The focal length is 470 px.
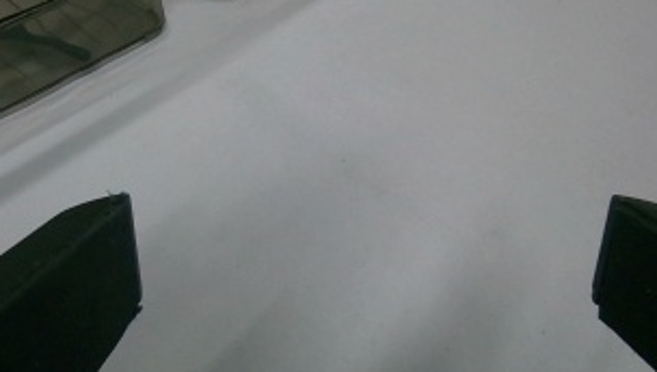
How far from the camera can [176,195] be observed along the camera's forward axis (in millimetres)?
151

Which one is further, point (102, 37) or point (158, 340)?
point (102, 37)

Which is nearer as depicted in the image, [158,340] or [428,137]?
[158,340]

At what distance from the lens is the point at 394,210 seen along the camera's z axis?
0.512 ft

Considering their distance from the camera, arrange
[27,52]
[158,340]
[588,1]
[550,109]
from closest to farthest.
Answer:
1. [158,340]
2. [27,52]
3. [550,109]
4. [588,1]

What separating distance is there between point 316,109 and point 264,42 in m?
0.04

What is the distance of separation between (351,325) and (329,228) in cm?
3.2

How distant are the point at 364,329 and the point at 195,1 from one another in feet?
0.54

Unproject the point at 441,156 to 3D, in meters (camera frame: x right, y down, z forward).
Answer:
(0.041, -0.011, 0.172)

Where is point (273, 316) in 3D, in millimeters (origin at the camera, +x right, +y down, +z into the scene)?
(-15, 37, 132)

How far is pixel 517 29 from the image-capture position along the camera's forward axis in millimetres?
223

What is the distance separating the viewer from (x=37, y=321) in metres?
0.06

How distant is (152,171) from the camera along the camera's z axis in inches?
6.13

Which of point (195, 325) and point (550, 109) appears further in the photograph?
point (550, 109)

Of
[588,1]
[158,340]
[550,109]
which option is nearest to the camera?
[158,340]

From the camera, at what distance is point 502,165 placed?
17.2 centimetres

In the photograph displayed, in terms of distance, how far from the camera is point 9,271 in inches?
2.43

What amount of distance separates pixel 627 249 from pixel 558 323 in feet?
0.23

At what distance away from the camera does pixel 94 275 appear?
7.3 cm

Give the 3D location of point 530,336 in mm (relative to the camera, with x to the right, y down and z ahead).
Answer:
(58, 43, 136)

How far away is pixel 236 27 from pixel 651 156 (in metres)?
0.18

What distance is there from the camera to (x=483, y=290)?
143mm
